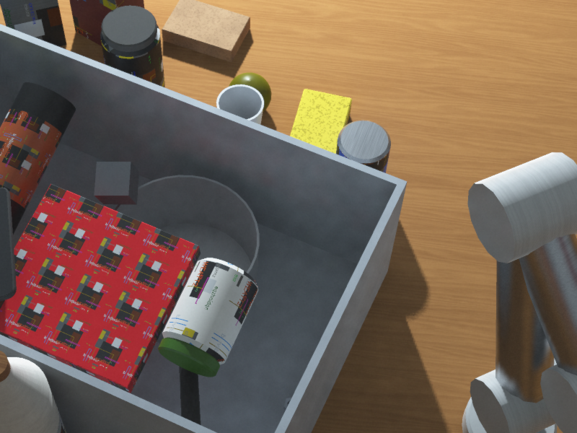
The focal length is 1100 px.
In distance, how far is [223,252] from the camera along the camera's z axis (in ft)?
5.029

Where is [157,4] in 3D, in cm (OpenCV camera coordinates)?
(-21.3, -34.5, 179.0)

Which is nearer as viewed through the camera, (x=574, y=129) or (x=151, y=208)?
(x=151, y=208)

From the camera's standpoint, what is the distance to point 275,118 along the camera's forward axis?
1.672m

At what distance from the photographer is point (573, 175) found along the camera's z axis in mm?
1107

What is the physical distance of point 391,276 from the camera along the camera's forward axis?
1.530 meters

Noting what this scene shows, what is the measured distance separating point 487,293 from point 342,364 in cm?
23.3

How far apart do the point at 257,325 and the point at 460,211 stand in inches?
13.71

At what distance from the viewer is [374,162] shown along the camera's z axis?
4.933 feet

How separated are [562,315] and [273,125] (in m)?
0.649

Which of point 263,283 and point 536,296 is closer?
point 536,296

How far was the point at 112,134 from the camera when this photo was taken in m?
1.546

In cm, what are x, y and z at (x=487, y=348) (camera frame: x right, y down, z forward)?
(26.7, 17.7, 147.4)

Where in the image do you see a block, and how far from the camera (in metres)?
(116,182), 1.400 metres

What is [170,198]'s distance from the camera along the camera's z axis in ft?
4.925

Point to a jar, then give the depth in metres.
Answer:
(133, 43), 1.559 metres

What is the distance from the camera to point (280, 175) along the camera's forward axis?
1443mm

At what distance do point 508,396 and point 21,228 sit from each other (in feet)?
2.341

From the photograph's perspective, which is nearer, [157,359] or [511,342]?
[511,342]
